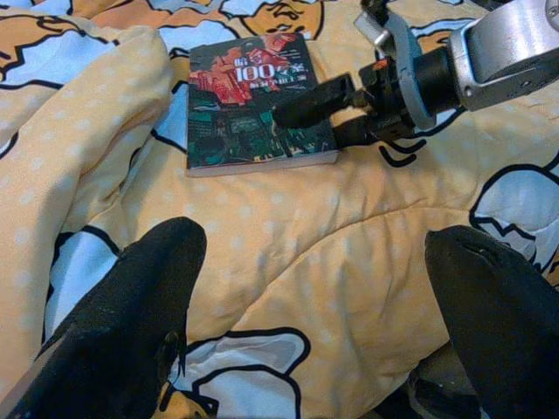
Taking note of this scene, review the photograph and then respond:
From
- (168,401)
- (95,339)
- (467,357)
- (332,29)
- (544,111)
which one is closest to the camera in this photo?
(95,339)

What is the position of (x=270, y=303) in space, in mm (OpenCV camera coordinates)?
(-10, 76, 293)

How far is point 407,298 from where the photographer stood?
0.329 meters

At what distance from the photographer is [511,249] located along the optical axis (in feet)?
0.267

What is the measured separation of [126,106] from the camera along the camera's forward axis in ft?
0.993

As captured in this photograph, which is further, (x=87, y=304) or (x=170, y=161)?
(x=170, y=161)

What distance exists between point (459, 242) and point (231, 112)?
0.324 m

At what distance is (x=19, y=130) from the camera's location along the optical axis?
0.294 meters

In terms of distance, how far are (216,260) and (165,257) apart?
0.214m

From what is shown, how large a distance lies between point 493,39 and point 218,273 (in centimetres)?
25.0

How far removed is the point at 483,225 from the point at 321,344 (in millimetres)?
188

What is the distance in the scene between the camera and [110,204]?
288 mm

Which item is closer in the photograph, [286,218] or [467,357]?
[467,357]

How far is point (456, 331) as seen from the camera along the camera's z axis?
0.086 meters

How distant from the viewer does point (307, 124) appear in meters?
0.322

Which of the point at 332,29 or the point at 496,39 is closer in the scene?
the point at 496,39

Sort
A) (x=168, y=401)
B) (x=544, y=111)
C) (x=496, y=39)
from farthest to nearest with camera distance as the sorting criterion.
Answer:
(x=544, y=111), (x=168, y=401), (x=496, y=39)

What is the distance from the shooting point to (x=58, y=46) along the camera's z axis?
0.374 metres

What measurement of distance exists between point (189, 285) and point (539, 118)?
41.8 centimetres

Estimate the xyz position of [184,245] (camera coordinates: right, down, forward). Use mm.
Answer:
(-24, 9, 88)

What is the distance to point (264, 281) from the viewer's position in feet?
0.952

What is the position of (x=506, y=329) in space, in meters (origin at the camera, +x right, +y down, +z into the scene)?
(0.044, 0.023, 0.070)

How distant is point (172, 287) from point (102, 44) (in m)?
0.401
